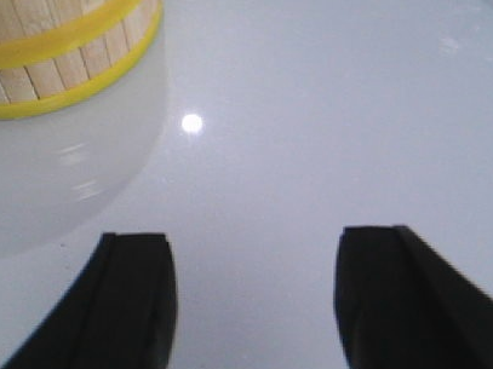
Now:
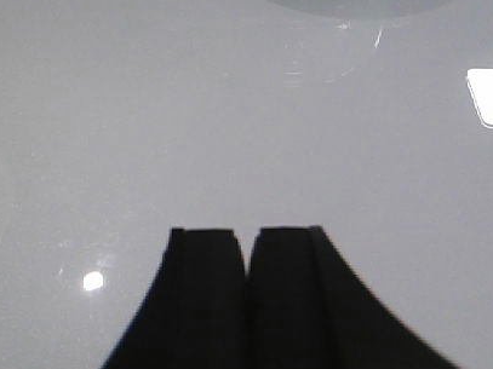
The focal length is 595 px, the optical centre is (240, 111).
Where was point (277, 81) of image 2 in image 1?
[451, 94]
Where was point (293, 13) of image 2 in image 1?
[485, 12]
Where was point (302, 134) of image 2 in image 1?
[462, 162]
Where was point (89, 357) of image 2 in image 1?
[238, 327]
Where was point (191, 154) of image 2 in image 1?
[353, 155]
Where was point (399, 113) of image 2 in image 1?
out of view
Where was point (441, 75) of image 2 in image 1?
out of view
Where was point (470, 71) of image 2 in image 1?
out of view
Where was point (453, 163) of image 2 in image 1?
out of view
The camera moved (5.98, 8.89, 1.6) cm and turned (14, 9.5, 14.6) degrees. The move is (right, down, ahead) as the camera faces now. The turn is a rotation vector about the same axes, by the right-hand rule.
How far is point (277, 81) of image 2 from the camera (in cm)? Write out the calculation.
Same point in image 1: (451, 94)
Lens distortion: small
With the camera's turn undone = (451, 94) rotated by (-14, -9.5, -14.6) degrees = (355, 198)
Disparity in y = 198 - 81 = 117 px
Pixels from centre = 198 - 111 = 87 px
Depth = (focal length · move down - pixels from centre · move ahead) / disparity = (595 · 8.89 - 87 · 1.6) / 117 = (5289.55 - 139.2) / 117 = 5150.35 / 117 = 44.0 cm
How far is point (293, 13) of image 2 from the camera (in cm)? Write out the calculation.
Same point in image 1: (485, 12)
Lens distortion: small
With the camera's turn undone = (485, 12) rotated by (-14, -9.5, -14.6) degrees = (361, 116)
Disparity in y = 116 - 13 = 103 px
Pixels from centre = 116 - 111 = 5 px
Depth = (focal length · move down - pixels from centre · move ahead) / disparity = (595 · 8.89 - 5 · 1.6) / 103 = (5289.55 - 8) / 103 = 5281.55 / 103 = 51.3 cm
